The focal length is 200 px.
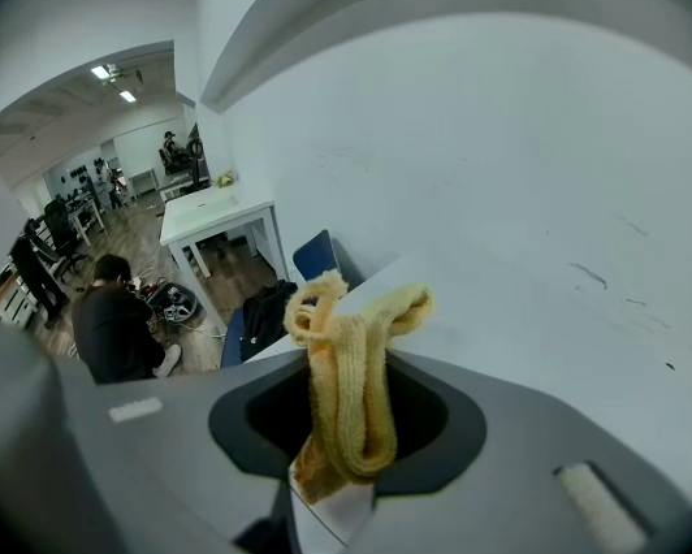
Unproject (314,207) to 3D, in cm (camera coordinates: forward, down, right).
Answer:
(70.7, -26.2, -12.2)

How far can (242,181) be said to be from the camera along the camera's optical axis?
4.499 feet

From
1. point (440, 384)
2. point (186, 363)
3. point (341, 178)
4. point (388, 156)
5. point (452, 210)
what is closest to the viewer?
point (440, 384)

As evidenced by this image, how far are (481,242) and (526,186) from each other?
0.410 ft

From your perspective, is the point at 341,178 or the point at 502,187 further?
the point at 341,178

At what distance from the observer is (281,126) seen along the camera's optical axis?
63.5cm

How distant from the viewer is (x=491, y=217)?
281mm

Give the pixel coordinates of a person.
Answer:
(112, 327)

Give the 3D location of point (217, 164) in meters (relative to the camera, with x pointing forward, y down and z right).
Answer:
(1.499, -1.039, -1.234)

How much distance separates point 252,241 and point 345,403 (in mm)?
2060

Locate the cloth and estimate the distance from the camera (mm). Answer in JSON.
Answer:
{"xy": [350, 376], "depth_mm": 90}

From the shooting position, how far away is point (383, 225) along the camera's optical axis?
1.601 feet

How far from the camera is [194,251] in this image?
1502mm

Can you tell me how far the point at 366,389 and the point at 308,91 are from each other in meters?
0.717

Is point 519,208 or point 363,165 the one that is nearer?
point 519,208

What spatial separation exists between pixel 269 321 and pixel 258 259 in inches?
55.33

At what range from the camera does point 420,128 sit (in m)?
0.293

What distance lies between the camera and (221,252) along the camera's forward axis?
1.990 m

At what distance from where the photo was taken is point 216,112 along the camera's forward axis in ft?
4.002
